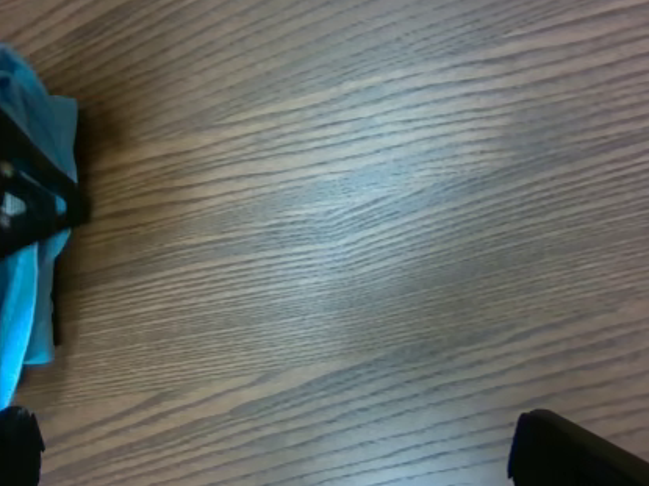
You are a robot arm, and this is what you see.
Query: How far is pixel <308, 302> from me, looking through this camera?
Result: Pixel <308, 302> sits about 31.6 centimeters away.
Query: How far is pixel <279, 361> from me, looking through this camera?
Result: Pixel <279, 361> sits about 31.9 centimeters away.
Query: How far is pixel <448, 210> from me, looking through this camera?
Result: Pixel <448, 210> sits about 30.6 centimeters away.
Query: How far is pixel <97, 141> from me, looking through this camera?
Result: Pixel <97, 141> sits about 33.3 centimeters away.
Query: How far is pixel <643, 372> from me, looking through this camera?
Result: Pixel <643, 372> sits about 29.4 centimeters away.
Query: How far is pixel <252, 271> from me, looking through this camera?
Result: Pixel <252, 271> sits about 32.1 centimeters away.
